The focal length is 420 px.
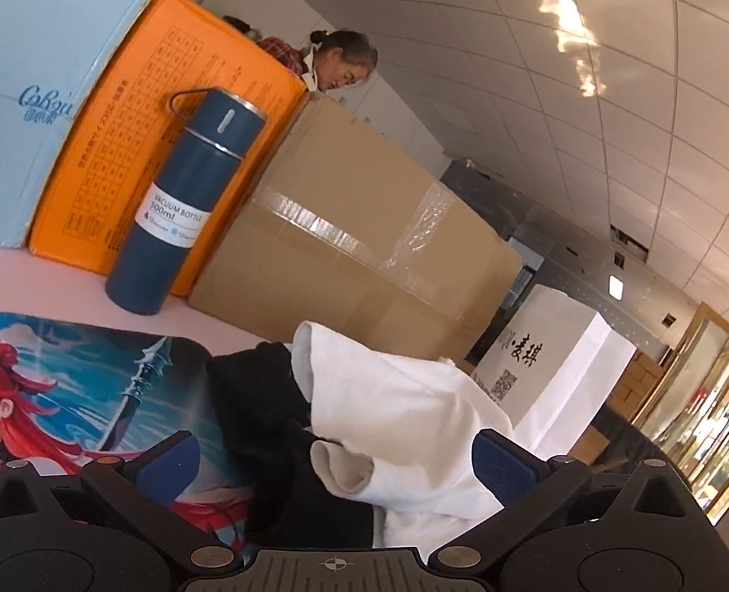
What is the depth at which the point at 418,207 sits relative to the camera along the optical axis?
50.9cm

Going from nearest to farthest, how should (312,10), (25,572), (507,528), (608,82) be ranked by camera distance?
1. (25,572)
2. (507,528)
3. (608,82)
4. (312,10)

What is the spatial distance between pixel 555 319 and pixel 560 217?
5.348 meters

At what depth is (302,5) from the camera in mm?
3474

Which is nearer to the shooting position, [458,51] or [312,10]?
[458,51]

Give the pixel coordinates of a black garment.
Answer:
[274, 440]

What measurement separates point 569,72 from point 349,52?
2.005 m

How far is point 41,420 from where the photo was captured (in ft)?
0.576

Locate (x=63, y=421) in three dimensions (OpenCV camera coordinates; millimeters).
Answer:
(-172, 69, 187)

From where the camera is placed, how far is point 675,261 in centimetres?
356.0

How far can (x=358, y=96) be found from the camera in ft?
15.079

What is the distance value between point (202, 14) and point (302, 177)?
0.674 feet

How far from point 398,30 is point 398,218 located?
3.624m

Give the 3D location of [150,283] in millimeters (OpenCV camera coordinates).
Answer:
(-196, -15, 353)

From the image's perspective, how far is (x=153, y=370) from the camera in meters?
0.294

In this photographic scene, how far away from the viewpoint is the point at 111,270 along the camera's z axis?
1.244ft

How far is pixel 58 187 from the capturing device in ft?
0.999

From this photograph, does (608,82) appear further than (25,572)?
Yes
